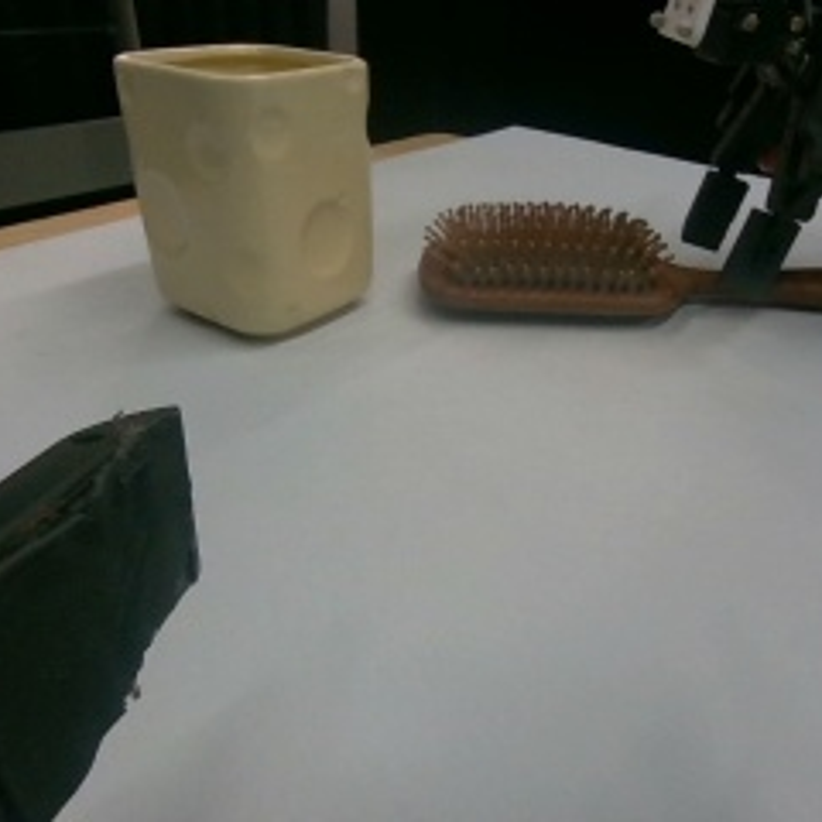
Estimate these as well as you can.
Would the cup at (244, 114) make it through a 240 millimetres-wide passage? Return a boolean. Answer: true
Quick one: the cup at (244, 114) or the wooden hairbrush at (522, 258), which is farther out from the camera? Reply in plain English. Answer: From the camera's viewpoint, the farther of the wooden hairbrush at (522, 258) and the cup at (244, 114) is the wooden hairbrush.
